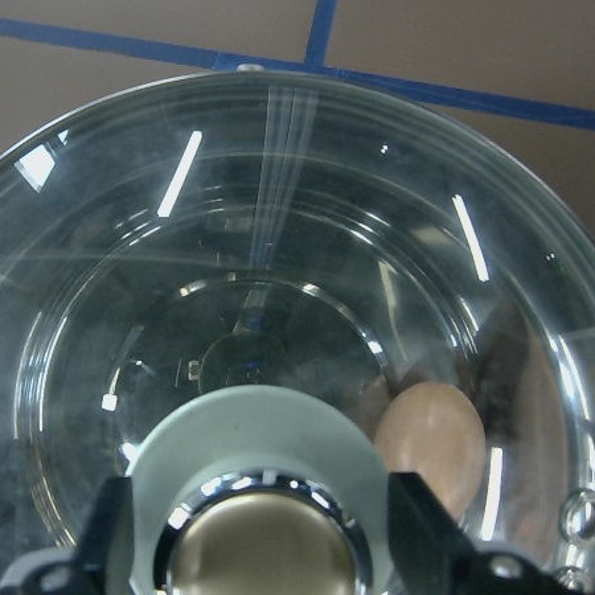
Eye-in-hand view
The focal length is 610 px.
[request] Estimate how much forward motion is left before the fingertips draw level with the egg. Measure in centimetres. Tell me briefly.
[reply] 8.2 cm.
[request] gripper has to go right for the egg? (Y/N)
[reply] Y
